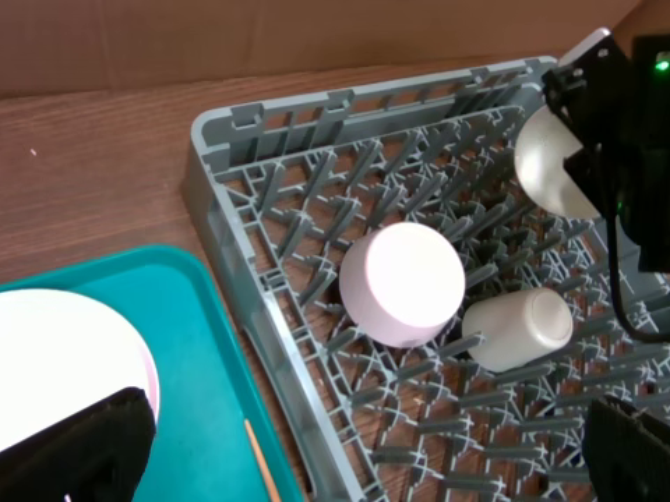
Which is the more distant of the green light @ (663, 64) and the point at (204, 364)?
It would be the point at (204, 364).
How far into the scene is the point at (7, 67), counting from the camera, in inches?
16.8 inches, roughly.
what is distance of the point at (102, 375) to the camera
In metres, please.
Around 0.378 metres.
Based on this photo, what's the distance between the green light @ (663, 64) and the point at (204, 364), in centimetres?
That's roughly 39.4 centimetres.
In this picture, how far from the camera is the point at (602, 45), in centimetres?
Looks like 30.1 centimetres.
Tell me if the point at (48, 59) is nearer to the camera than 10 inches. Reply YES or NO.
NO.
